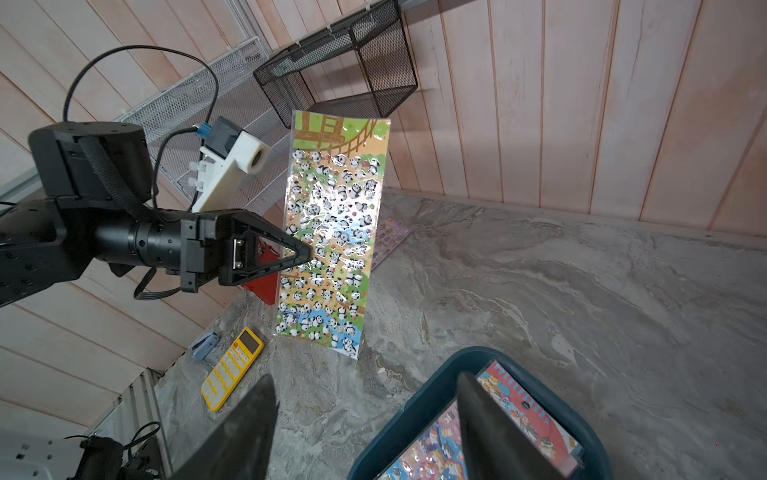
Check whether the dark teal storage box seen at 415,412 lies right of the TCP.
yes
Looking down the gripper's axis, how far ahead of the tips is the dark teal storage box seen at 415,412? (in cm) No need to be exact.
15 cm
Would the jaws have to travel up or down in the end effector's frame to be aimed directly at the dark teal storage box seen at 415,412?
down
